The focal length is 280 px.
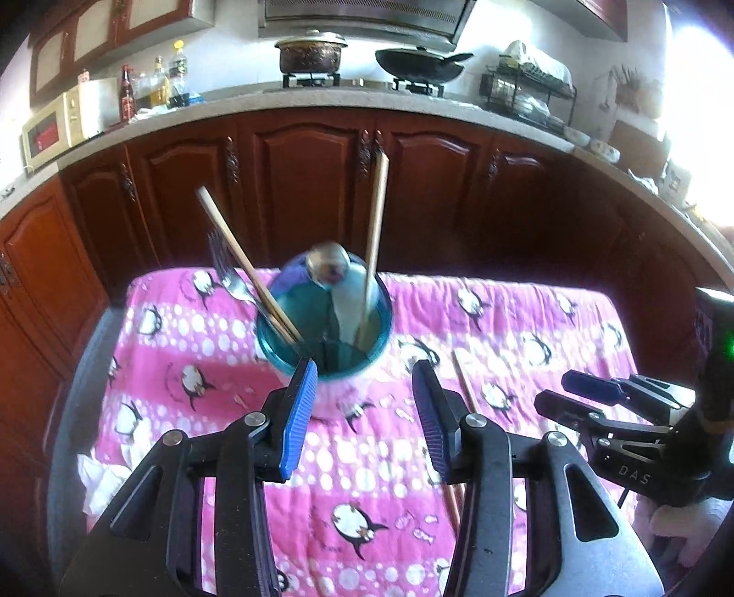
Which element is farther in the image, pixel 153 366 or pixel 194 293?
pixel 194 293

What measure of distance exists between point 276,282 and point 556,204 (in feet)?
3.81

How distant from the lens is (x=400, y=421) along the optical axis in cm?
29.4

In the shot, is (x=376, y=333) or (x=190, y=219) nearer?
(x=376, y=333)

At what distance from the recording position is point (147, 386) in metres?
0.27

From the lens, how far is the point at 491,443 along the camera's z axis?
0.215 feet

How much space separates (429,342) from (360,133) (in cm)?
64.7

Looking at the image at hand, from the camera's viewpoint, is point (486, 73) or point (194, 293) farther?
point (486, 73)

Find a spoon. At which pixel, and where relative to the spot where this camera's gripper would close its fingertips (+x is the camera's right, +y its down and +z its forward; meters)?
(328, 267), offset (-0.032, -0.067, 0.137)

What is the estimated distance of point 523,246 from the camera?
3.586 ft

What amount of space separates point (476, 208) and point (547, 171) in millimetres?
356

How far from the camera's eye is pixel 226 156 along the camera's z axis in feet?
2.27

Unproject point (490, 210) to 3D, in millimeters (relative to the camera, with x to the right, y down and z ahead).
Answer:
(480, -337, 949)

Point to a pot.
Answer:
(310, 51)

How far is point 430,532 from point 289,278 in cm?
29.1

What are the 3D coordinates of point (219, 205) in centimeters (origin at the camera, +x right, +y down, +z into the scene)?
(-46.5, -30.8, 79.4)

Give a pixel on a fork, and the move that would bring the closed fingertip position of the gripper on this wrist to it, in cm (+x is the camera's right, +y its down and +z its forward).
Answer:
(225, 271), offset (-10.7, -5.7, 7.1)

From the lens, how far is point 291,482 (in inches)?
9.18

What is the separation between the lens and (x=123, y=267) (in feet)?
2.78

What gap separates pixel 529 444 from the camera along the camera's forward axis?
0.07 m

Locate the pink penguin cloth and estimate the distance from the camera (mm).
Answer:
[528,340], 373 mm
